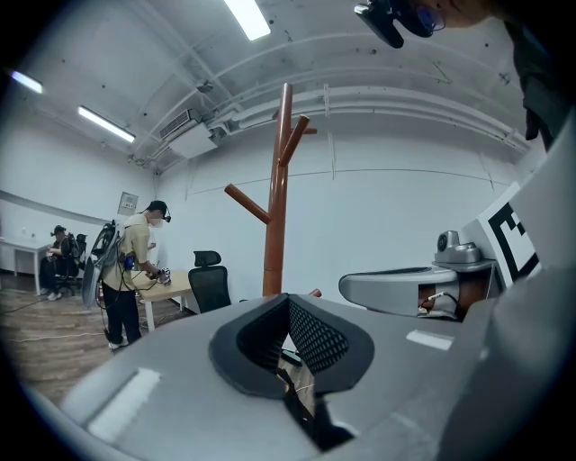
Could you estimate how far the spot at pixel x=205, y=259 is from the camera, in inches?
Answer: 50.4 in
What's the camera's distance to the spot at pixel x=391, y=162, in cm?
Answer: 129.4 cm
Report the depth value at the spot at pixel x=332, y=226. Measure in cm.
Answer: 139.3 cm
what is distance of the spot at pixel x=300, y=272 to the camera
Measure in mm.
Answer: 1409 mm
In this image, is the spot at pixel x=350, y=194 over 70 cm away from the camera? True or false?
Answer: true
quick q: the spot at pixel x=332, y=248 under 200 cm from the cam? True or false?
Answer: true
